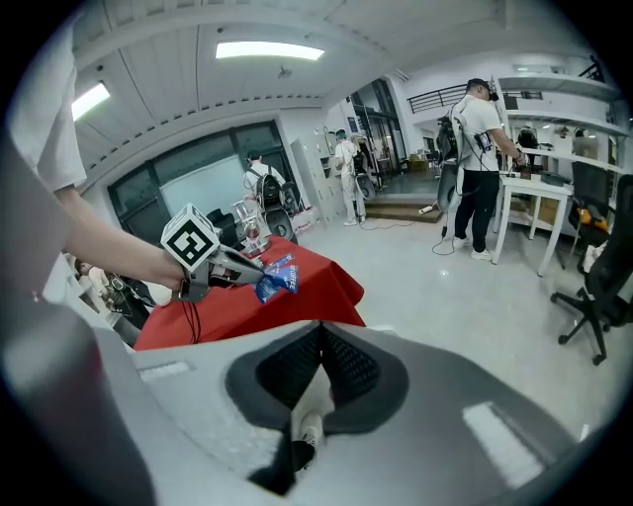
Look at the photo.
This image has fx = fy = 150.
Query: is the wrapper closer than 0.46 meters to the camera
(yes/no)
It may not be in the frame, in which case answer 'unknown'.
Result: Yes
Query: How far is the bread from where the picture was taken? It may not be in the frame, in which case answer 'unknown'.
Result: unknown
